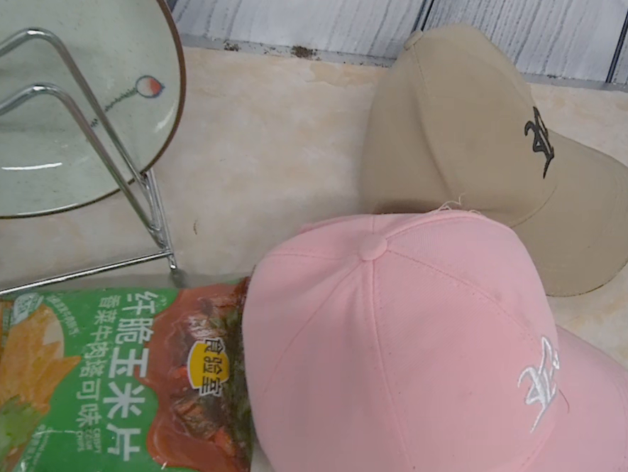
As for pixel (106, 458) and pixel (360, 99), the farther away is pixel (360, 99).
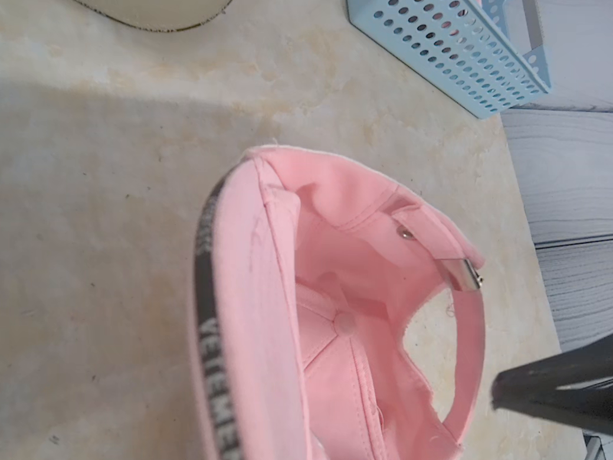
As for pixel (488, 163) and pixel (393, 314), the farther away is pixel (488, 163).
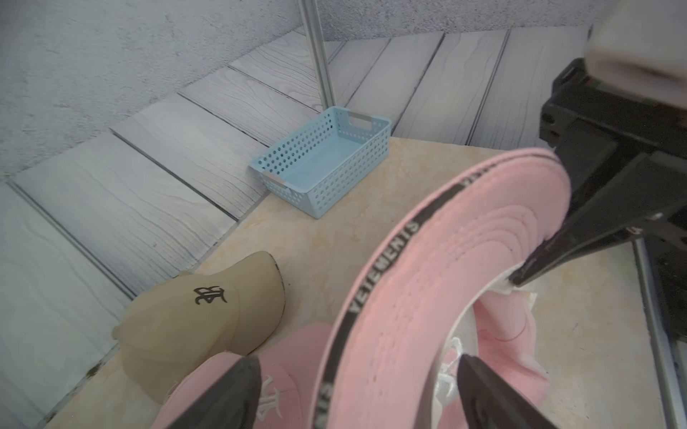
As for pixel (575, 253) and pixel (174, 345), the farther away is pixel (174, 345).
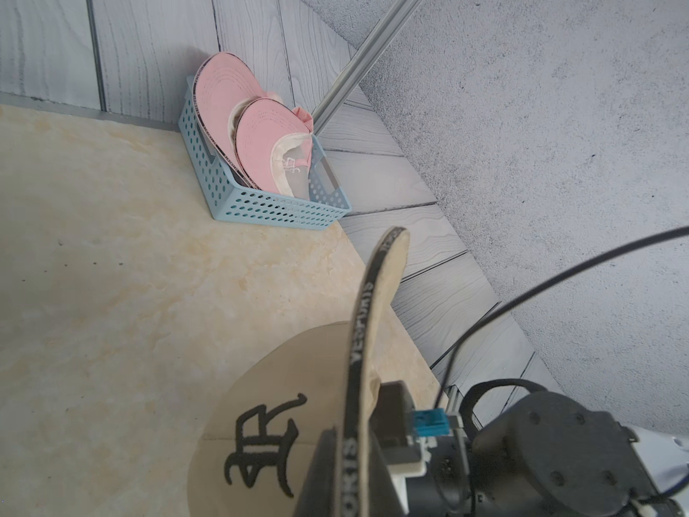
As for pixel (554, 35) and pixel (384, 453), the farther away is pixel (554, 35).
